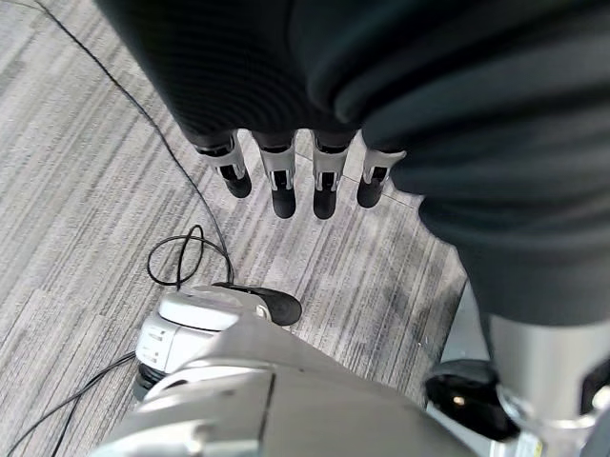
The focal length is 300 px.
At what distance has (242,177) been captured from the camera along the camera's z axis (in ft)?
0.55

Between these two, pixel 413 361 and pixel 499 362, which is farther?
pixel 413 361

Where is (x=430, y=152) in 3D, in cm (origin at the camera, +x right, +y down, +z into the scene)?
(2.7, -2.2, 6.9)

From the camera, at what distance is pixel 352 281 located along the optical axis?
57.7 cm

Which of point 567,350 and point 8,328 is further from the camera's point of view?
point 8,328

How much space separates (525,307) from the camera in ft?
0.28

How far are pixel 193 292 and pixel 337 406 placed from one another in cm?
27.8

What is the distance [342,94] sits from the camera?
67mm

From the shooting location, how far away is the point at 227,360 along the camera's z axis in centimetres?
16.6

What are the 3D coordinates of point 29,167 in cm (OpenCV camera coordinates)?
(-50.2, -14.2, 52.3)

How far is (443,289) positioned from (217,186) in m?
0.49

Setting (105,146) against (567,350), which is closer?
(567,350)

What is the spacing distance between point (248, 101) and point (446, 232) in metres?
0.07

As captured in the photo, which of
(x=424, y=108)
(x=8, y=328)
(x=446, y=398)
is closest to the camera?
(x=424, y=108)

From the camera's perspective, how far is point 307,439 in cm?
10.0

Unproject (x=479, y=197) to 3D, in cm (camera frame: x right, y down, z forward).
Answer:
(4.1, -1.2, 7.3)

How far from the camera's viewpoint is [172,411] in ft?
0.38

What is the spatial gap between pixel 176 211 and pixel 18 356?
352mm

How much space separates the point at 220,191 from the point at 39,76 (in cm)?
38.8

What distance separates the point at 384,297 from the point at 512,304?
0.51 meters

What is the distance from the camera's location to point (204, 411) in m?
0.11

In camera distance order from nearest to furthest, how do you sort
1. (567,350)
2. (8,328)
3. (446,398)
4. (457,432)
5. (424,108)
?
(424,108) < (567,350) < (446,398) < (457,432) < (8,328)

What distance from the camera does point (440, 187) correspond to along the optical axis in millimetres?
71
